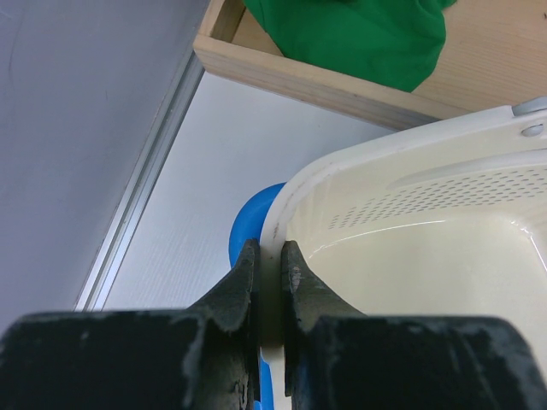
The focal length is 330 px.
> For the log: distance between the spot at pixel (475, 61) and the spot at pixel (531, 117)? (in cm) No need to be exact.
Approximately 26 centimetres.
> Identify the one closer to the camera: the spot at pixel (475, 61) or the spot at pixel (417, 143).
Going with the spot at pixel (417, 143).
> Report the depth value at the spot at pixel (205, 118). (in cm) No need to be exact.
Maybe 37 centimetres.
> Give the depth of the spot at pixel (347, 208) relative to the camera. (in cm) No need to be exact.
It's about 22 centimetres away.
